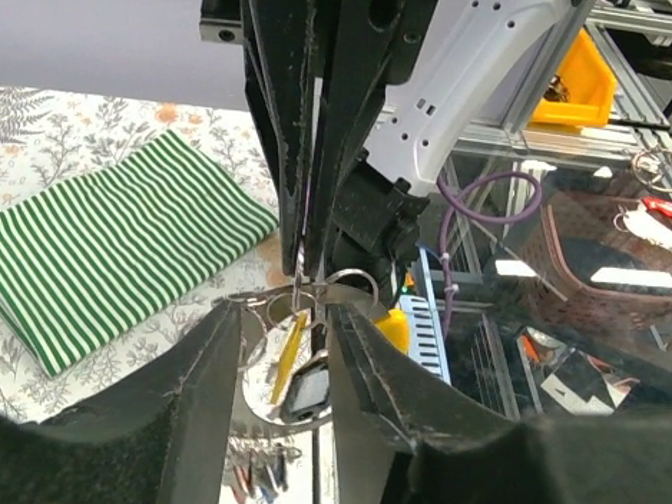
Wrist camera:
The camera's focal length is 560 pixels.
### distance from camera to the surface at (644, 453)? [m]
0.034 m.

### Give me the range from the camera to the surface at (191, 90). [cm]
77.9 cm.

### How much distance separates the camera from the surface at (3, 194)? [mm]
582 mm.

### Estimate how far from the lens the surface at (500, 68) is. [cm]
45.9 cm.

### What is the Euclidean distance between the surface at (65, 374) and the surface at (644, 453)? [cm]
51.5 cm.

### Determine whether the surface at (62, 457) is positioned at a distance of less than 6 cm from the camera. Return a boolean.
True

